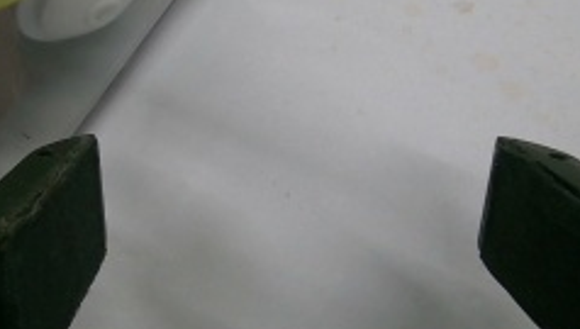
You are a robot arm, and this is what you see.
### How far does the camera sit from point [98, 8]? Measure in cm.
12.3 cm

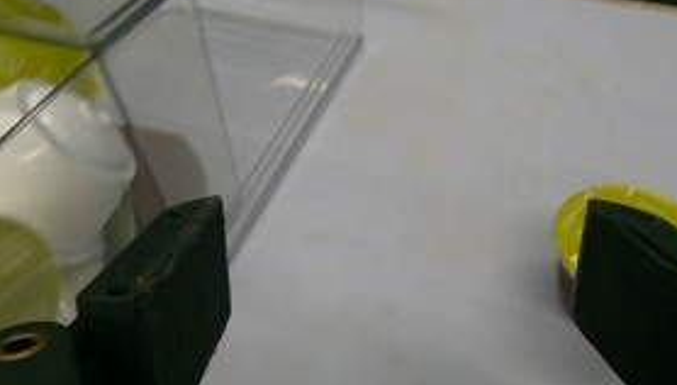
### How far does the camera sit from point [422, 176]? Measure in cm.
24.5 cm

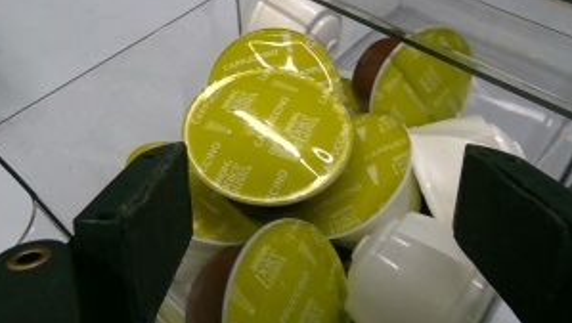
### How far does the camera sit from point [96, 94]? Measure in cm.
15.2 cm

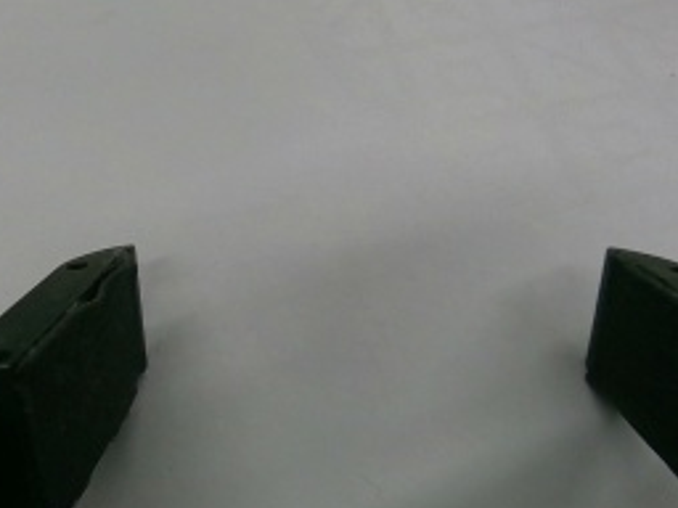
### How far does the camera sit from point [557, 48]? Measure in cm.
21.3 cm

